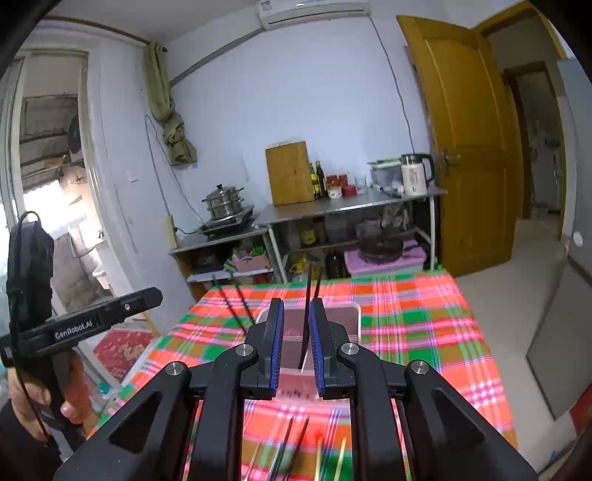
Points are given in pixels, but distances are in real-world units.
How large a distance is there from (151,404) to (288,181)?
1.69 meters

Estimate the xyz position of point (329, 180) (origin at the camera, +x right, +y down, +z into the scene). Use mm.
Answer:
(259, -500, 1609)

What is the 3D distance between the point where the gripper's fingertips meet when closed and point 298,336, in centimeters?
19.5

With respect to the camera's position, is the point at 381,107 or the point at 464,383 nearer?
the point at 464,383

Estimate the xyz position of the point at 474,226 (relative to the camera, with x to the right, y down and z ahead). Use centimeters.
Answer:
(131.8, -16.0, 127.3)

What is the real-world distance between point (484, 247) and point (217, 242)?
1988 mm

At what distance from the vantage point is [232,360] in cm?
7.1

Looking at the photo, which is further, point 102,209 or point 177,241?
point 177,241

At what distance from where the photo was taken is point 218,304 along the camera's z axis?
2.169 feet

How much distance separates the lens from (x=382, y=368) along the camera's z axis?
68 mm

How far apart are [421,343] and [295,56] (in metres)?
1.92

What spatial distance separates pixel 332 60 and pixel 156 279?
2037 mm

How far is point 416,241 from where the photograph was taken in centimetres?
148.3

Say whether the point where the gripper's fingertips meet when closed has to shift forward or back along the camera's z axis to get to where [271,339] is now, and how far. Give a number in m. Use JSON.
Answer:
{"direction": "back", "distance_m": 0.045}

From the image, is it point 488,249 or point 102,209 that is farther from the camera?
point 488,249

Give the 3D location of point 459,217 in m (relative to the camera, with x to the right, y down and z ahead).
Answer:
(1.140, -0.212, 1.264)

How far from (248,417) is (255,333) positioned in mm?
326

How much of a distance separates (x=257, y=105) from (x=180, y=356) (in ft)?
5.58

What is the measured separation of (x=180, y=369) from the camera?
0.210ft

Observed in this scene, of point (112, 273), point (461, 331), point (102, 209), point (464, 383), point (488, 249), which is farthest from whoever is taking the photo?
point (112, 273)

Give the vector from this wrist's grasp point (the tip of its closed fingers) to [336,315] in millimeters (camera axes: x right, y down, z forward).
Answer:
(60, 61, 191)

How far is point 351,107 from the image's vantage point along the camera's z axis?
1411 mm

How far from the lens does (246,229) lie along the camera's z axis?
139.7 cm

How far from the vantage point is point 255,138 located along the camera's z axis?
1589 mm

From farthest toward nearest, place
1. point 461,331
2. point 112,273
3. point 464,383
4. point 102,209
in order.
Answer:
point 112,273, point 102,209, point 461,331, point 464,383

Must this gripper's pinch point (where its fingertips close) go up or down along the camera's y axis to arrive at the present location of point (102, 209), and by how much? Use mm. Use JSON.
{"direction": "up", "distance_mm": 274}

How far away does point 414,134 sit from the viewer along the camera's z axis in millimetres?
1415
